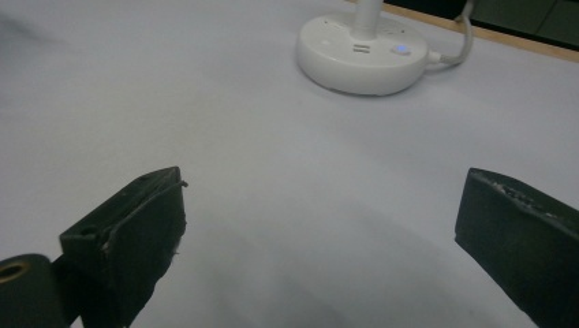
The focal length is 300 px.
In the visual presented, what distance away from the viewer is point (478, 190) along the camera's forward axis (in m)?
0.08

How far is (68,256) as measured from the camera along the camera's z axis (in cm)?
5.6

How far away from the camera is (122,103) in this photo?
9.19 inches

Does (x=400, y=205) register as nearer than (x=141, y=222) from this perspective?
No

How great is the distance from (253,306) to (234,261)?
24 millimetres

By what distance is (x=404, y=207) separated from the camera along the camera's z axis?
173mm

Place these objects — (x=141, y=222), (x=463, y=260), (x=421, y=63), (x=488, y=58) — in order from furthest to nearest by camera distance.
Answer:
(x=488, y=58) > (x=421, y=63) > (x=463, y=260) > (x=141, y=222)

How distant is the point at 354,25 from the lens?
0.26m

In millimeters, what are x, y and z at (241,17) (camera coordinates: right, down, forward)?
(-59, -180, 363)

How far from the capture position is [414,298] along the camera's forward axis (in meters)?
0.14

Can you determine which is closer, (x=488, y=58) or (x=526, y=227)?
(x=526, y=227)

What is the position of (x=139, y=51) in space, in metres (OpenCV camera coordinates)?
(-0.148, -0.112, 0.293)

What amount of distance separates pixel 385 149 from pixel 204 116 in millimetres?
136

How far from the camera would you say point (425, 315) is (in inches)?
5.21

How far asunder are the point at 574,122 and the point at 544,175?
0.279ft

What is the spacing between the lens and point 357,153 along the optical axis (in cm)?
20.3

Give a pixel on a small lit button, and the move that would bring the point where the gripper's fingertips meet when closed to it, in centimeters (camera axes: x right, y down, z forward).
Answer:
(399, 51), offset (8.2, -9.9, 13.1)

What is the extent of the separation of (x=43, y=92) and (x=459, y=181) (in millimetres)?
321
